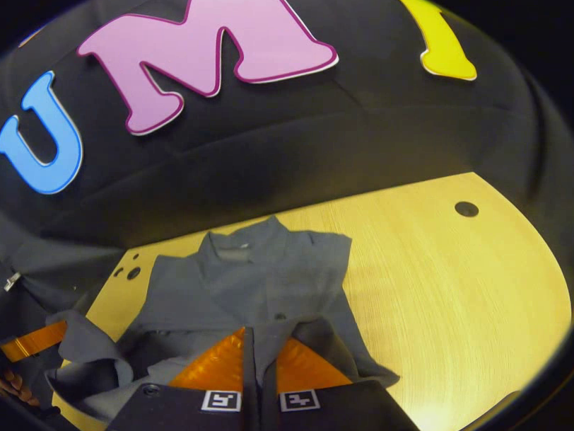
Which is closer to the camera if you compare the spot at <203, 265> and the spot at <321, 105>? Answer in a sentence.
The spot at <321, 105> sits closer.
Which one is closer up, the spot at <399, 211> or the spot at <264, 385>? Answer in a sentence.
The spot at <264, 385> is closest.
Give the depth of the collar seen at <234, 245> relative to the camera. Answer in a sentence.
It's roughly 18.5 inches from the lens.
closest to cam between the spot at <300, 115> and the spot at <384, 175>? Tell me briefly.
The spot at <300, 115>, I think.
How far back from the lens is the spot at <161, 314>? Answer in a sentence.
I'd say 12.3 inches.
Can you estimate how far the spot at <300, 115> is from the collar seen at <234, 245>? Tell me briefly.
Roughly 12.6 inches.
